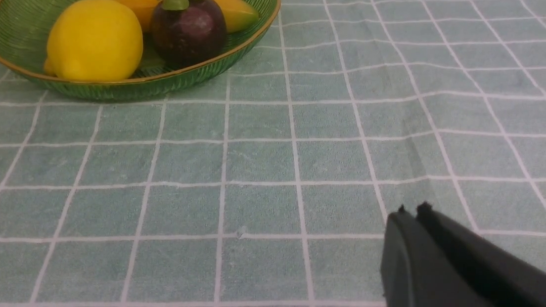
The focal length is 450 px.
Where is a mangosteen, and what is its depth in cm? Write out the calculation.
Pixel: (188, 28)
Opposite edges: (150, 28), (218, 5)
Apparent size = √((218 - 150)² + (28 - 5)²) = 72 px
Real size ≈ 5.7 cm
Depth = focal length · real size / apparent size = 450 · 5.7 / 72 = 35.6 cm
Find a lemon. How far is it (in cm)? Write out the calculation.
Pixel: (96, 40)
Opposite edges: (49, 35), (142, 44)
Apparent size = √((142 - 49)² + (44 - 35)²) = 93 px
Real size ≈ 6.6 cm
Depth = focal length · real size / apparent size = 450 · 6.6 / 93 = 31.9 cm
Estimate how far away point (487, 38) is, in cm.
39.5
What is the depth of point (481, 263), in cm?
8.0
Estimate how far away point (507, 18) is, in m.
0.418
